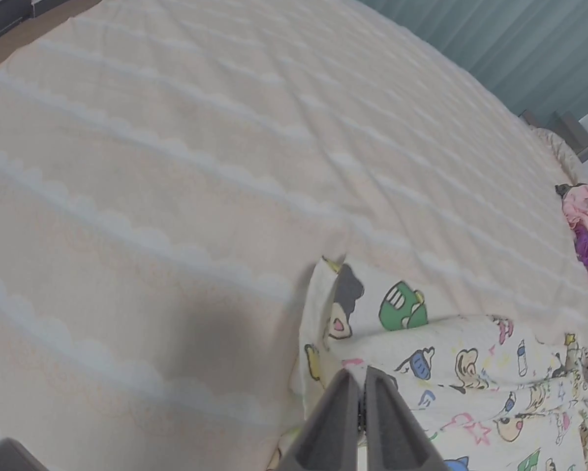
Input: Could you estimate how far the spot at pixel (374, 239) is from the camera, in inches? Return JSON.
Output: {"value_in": 8.4}
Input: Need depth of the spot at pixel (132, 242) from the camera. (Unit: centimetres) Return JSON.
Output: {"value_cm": 15.8}
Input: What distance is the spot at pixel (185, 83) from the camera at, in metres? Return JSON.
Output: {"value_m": 0.241}
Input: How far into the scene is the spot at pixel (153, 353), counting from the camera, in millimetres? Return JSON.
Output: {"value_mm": 131}
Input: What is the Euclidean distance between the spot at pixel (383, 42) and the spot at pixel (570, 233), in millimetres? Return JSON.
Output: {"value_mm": 754}
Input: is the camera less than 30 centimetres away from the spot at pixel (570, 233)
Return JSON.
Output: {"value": false}
